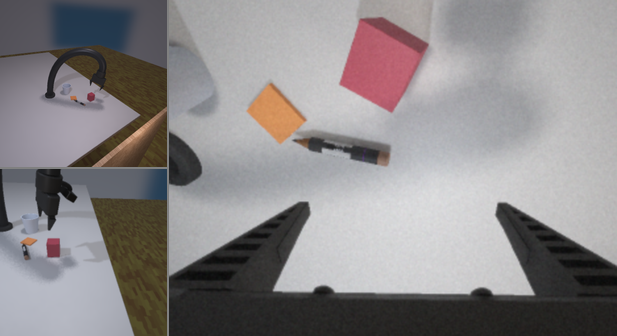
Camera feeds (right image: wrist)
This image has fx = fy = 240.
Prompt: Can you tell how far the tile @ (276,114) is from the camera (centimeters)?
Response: 27.8cm

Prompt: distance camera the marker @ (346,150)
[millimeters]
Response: 273mm

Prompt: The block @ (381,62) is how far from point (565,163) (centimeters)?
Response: 21.2cm

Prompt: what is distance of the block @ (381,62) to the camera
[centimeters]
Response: 16.9cm

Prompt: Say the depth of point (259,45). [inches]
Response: 9.6in

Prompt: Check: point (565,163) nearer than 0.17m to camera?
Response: Nope

